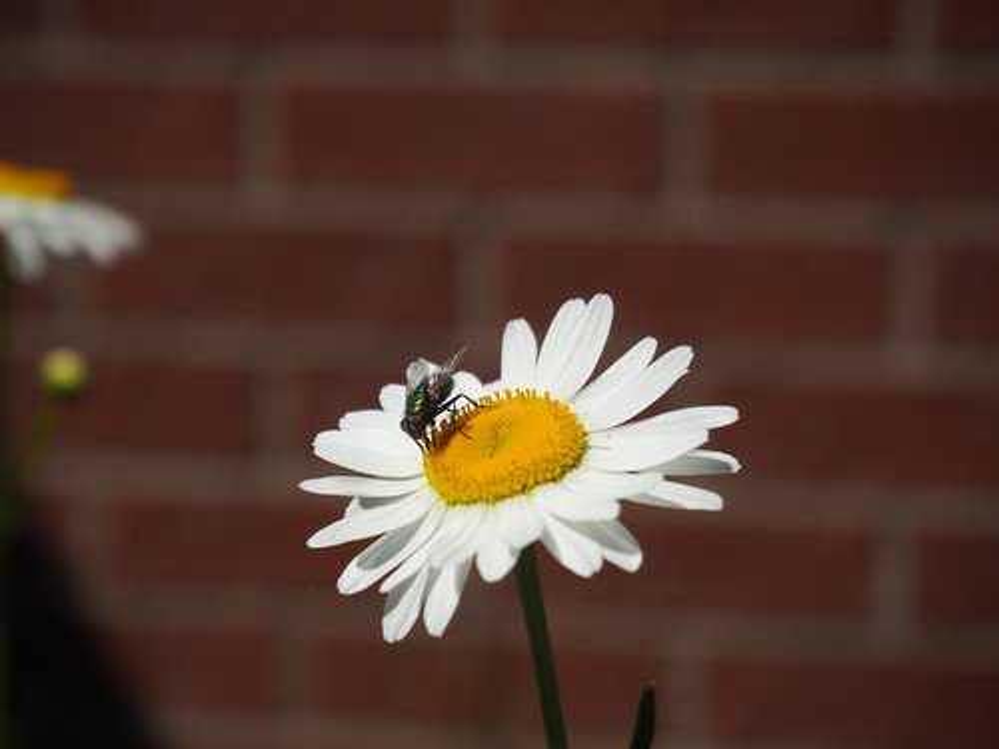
From where the picture was taken, the yellow flower center at pixel 504,448 is about 0.265 m away.
From the lens, the white daisy at pixel 514,468 is about 0.264 m away.
The camera's distance to the white petal at pixel 640,450 comes out to 0.252 m.
